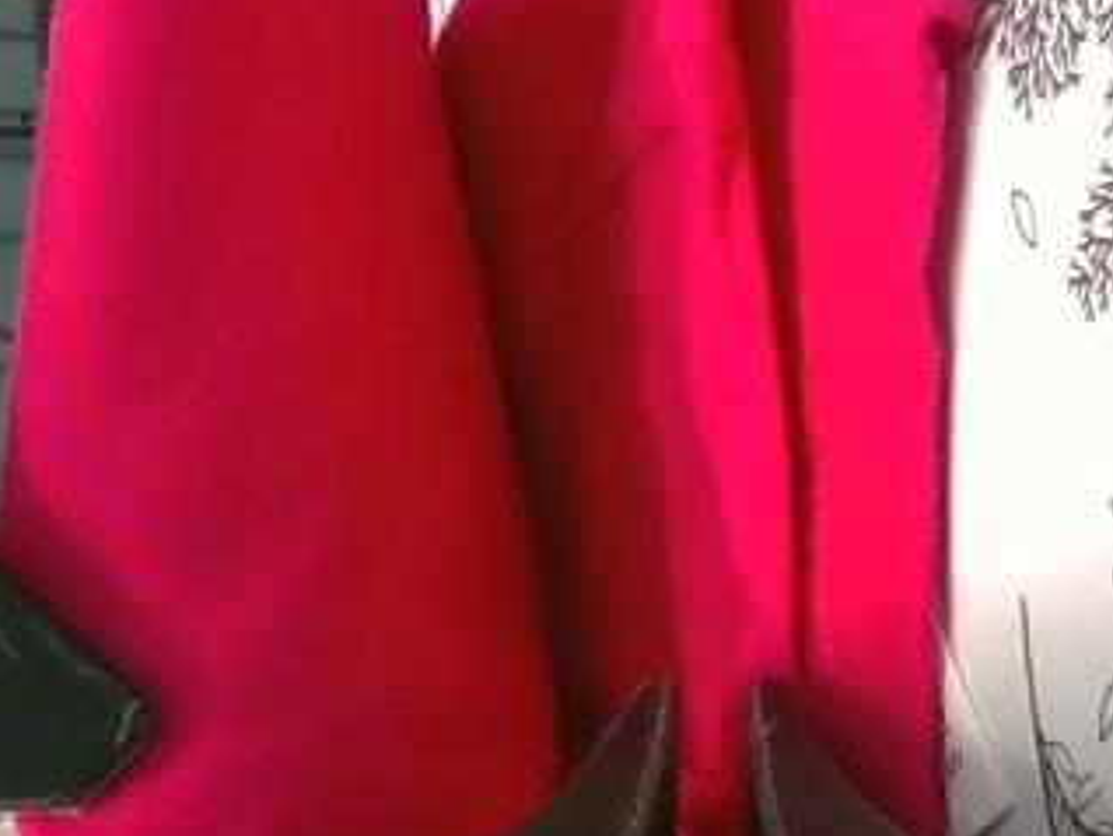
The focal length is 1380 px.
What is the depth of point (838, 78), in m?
0.129
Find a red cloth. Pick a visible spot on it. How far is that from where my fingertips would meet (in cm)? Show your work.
Where the fingertips would meet: pixel (709, 710), depth ~ 14.9 cm
Red cloth: pixel (701, 36), depth ~ 14.4 cm
Forward = object depth - fingertip depth = 14.4 - 14.9 = -0.5 cm
Right of the fingertips ~ -0.1 cm
Down from the fingertips ~ -7.1 cm
Total distance = sqrt(forward**2 + right**2 + down**2) = sqrt((-0.5)**2 + (-0.1)**2 + (-7.1)**2) = 7.1 cm
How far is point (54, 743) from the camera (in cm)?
12.4
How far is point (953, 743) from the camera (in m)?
0.129
